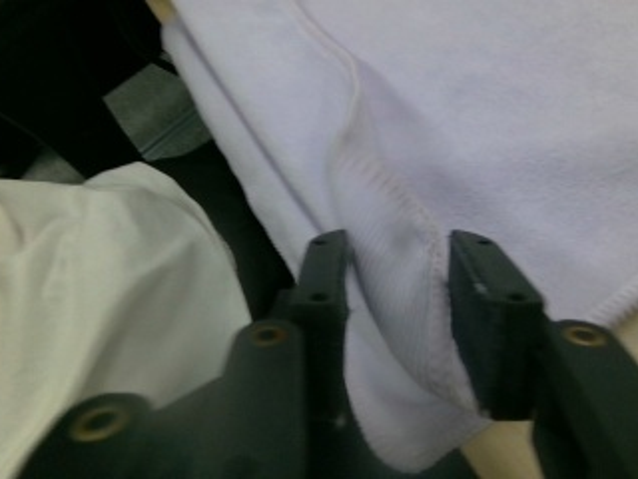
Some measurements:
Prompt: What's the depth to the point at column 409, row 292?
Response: approx. 11.0 centimetres

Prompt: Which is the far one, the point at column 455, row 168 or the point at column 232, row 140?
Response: the point at column 232, row 140

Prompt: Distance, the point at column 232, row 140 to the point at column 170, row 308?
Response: approx. 9.0 centimetres

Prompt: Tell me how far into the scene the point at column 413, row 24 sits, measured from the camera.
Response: approx. 22.0 centimetres

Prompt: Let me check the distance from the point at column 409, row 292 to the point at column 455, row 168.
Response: approx. 7.8 centimetres

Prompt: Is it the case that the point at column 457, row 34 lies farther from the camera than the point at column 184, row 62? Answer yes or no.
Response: no

